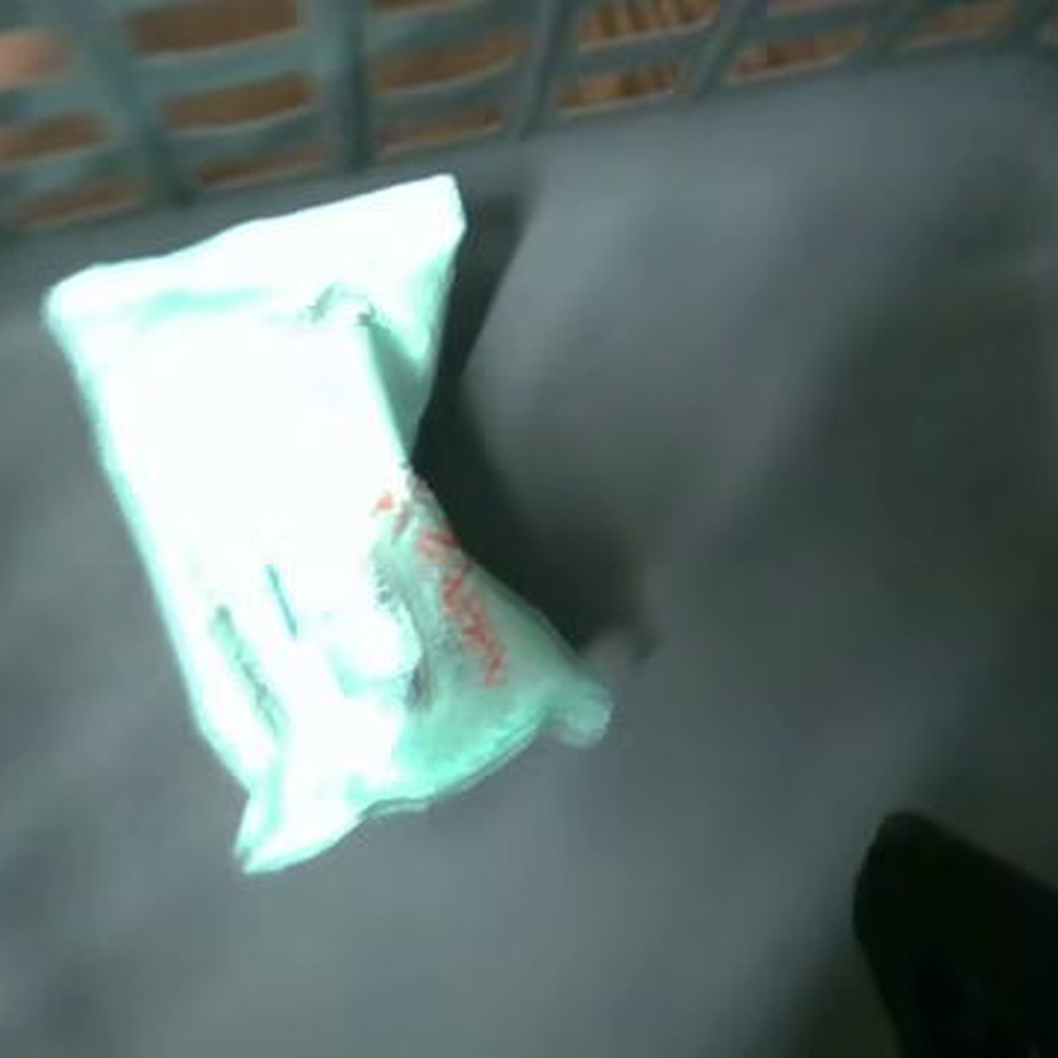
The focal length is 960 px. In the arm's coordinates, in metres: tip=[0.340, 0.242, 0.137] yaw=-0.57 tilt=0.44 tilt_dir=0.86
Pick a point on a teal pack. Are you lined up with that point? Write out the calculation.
Teal pack: at (380, 674)
Spot straight below the gripper: (364, 706)
Gap right in the image ~ 0.003 m
Gap up in the image ~ 0.006 m
Image right, in the arm's axes = (cos(yaw), sin(yaw)) = (cos(-0.57), sin(-0.57)) = (0.842, -0.540)
Image up, in the arm's axes = (-sin(yaw), cos(yaw)) = (0.540, 0.842)
Move = gap right * image right + gap up * image up = 0.003 * (0.842, -0.540) + 0.006 * (0.540, 0.842) = (0.006, 0.003) m
New position = tip + move = (0.340, 0.242) + (0.006, 0.003) = (0.346, 0.245) m
Distance to move = sqrt(0.006**2 + 0.003**2) = 0.007 m
Lined up (within 0.02 m)? 0.007 < 0.02, so yes
